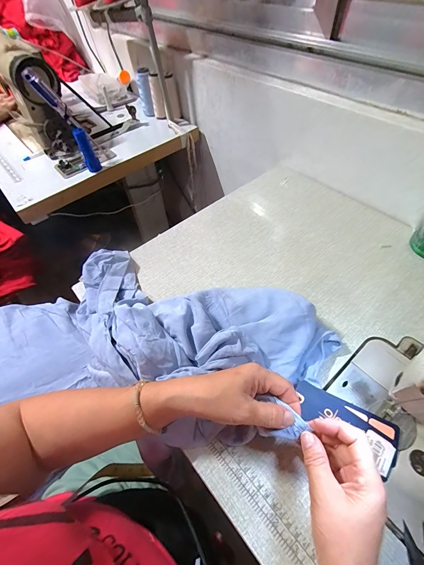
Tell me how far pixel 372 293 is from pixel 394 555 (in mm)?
304

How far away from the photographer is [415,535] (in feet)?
0.858

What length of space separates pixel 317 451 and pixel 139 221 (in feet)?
3.064

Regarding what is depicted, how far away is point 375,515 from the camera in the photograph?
21.1 cm

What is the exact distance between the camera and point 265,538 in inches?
10.47

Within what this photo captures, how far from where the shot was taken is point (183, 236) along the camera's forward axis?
1.721ft

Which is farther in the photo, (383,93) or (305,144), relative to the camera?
(305,144)

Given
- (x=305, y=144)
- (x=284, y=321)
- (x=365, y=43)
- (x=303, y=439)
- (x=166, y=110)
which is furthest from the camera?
(x=166, y=110)

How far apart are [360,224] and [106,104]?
86.8cm

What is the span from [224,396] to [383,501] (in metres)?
0.147

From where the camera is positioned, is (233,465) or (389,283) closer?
(233,465)

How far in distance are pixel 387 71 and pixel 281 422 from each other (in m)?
0.565

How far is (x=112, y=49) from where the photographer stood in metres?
0.960

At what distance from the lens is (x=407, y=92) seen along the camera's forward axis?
436 mm

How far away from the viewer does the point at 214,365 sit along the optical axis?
32.7 cm

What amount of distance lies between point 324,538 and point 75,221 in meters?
1.345

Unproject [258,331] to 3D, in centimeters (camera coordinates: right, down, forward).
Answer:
(6.1, 6.6, 36.1)

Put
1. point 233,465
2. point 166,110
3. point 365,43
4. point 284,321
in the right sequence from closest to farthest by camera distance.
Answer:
1. point 233,465
2. point 284,321
3. point 365,43
4. point 166,110

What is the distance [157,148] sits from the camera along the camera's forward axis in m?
0.742

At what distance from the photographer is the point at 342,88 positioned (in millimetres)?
505

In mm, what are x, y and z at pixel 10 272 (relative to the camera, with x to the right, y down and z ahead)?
(-589, -30, 794)

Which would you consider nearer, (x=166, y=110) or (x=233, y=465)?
(x=233, y=465)

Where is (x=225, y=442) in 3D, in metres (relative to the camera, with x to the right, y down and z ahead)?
(0.016, 0.185, 0.313)
